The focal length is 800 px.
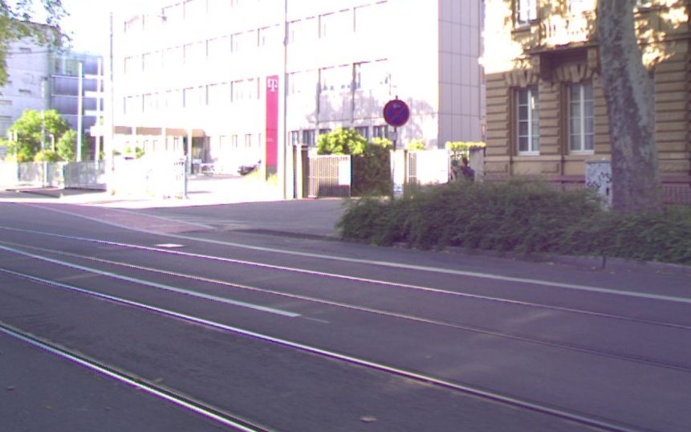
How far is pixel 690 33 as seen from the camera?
2215cm

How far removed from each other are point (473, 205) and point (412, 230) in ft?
5.01

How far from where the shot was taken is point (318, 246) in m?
13.7

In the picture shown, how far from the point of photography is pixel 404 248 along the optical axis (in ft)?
43.1

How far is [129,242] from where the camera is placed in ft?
48.1

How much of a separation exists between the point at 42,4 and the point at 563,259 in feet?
152

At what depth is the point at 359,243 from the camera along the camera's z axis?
14.3 meters

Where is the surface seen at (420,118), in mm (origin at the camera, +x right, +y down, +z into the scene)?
(5865, -7279, 61003)

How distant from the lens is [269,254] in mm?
12541

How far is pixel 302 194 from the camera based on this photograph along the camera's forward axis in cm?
3485

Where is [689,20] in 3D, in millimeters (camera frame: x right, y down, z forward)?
(10036, -5507, 22109)

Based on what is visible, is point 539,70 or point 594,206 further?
point 539,70

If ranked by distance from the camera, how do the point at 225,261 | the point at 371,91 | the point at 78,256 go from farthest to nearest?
1. the point at 371,91
2. the point at 78,256
3. the point at 225,261

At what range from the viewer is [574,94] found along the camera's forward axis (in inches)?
1003

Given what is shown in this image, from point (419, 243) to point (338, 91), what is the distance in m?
55.4

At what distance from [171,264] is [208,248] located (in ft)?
7.60

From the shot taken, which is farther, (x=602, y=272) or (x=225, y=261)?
(x=225, y=261)

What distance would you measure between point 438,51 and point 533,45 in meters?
34.9

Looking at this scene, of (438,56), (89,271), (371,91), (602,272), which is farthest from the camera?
(371,91)

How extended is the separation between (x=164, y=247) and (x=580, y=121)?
53.6 ft

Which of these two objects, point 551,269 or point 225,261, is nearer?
point 551,269

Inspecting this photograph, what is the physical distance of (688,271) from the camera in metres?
10.1

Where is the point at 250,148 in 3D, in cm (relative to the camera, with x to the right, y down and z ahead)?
(-894, -649, 7842)
